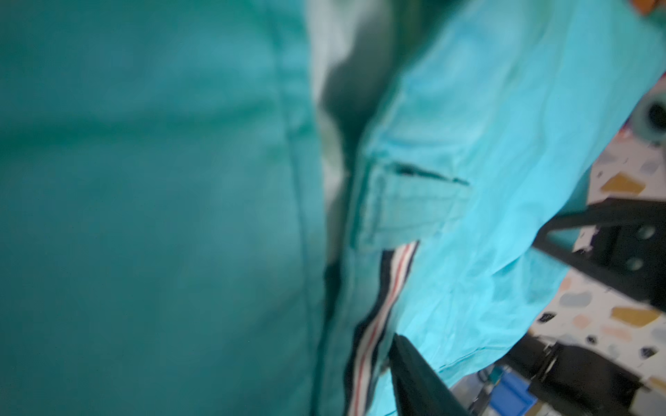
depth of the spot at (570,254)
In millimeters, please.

approximately 164mm

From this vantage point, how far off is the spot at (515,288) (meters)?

approximately 0.193m

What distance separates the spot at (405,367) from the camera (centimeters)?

approximately 7.3cm

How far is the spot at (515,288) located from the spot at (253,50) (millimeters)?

approximately 242mm

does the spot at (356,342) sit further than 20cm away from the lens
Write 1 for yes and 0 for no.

0

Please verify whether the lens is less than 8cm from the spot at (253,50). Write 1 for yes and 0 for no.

1

